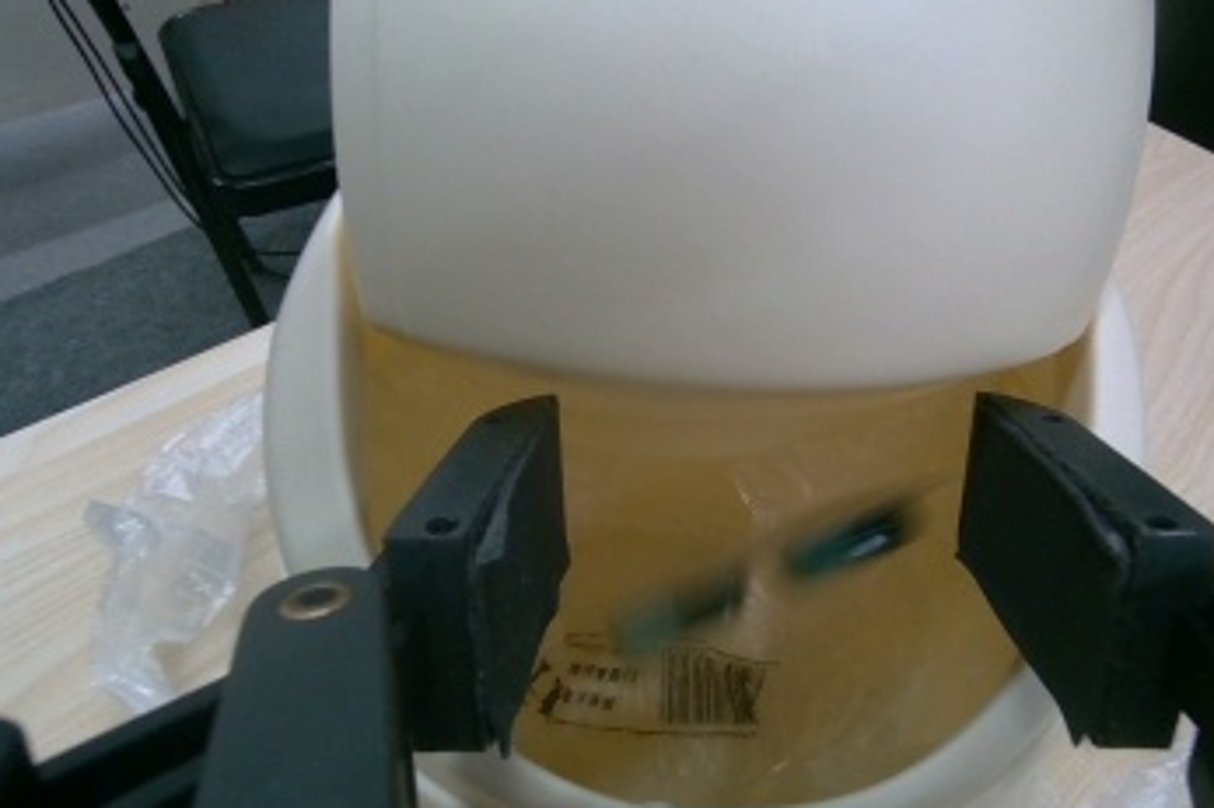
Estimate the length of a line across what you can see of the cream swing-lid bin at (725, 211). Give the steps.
True size ≈ 10.4 cm
Edges: (267, 400), (1138, 400)
Size in pixels = 1138 - 267 = 871 px
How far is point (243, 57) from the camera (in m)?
0.878
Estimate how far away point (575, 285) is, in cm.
8.0
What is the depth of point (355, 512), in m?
0.089
